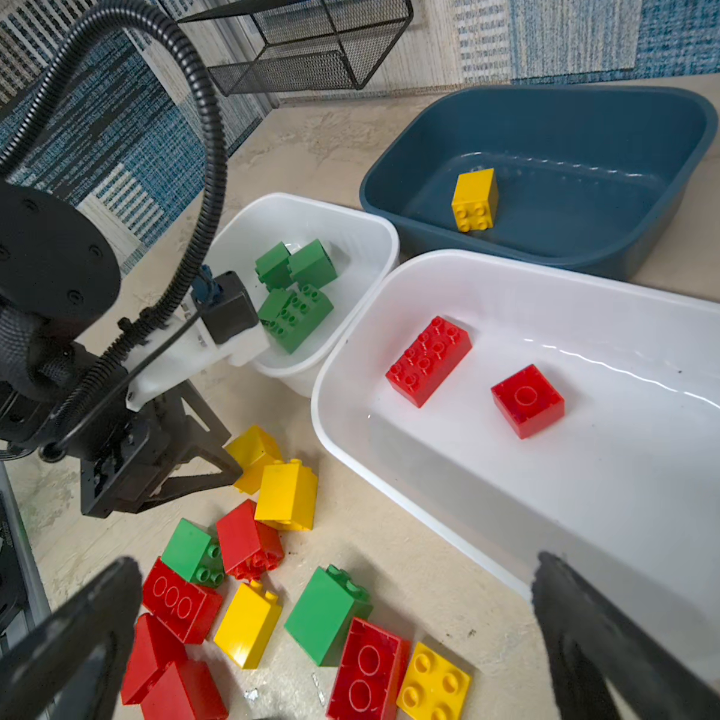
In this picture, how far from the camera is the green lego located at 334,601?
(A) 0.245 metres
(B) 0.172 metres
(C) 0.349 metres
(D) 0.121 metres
A
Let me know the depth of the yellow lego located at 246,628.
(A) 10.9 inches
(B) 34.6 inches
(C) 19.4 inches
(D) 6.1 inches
A
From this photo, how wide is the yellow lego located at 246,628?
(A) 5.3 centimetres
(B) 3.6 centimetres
B
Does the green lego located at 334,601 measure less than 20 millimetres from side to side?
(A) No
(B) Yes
A
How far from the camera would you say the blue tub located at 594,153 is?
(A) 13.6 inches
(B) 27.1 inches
A
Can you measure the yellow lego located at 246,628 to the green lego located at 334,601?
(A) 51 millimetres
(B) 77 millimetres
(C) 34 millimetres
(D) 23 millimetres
B
